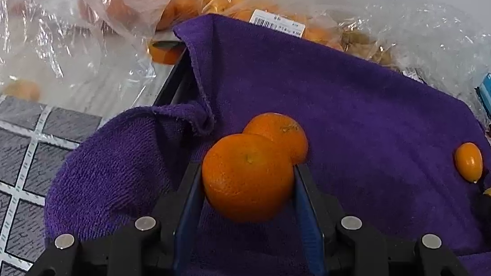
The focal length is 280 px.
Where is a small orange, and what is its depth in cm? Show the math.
Position in the image: (278, 128)
Opposite edges: (254, 117), (307, 150)
Size in pixels = √((307 − 254)² + (150 − 117)²) = 62 px
Physical size ≈ 3.8 cm
Distance = focal length × physical size ÷ size in pixels = 280 × 3.8 ÷ 62 = 17.2 cm
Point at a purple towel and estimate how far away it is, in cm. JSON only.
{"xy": [385, 134], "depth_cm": 23.3}
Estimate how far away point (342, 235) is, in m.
0.07
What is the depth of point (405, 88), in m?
0.27
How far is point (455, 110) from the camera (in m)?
0.26
